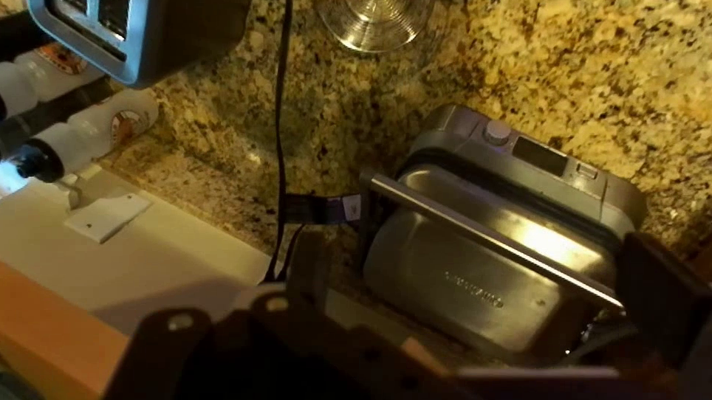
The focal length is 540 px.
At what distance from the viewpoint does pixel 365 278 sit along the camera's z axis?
2.467 ft

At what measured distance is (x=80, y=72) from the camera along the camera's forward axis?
89.3 cm

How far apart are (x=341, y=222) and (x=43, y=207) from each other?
0.473 metres

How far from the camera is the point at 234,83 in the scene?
85.9cm

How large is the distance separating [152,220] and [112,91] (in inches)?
9.76

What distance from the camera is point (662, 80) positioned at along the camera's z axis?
23.23 inches

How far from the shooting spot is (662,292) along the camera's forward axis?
0.440ft

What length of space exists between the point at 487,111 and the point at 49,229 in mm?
664

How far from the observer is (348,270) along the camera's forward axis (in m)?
0.868

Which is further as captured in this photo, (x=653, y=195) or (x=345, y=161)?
(x=345, y=161)

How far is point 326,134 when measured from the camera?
2.732 ft

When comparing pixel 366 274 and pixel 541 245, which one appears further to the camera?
pixel 366 274

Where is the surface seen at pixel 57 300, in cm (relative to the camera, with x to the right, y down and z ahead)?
(-21.3, 7.2, 39.3)

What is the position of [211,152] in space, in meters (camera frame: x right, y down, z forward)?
(-0.254, -0.084, 0.967)

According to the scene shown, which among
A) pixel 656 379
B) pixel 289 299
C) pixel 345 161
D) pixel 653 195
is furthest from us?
pixel 345 161

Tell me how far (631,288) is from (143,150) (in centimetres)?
94.5

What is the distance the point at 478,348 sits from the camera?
719 millimetres
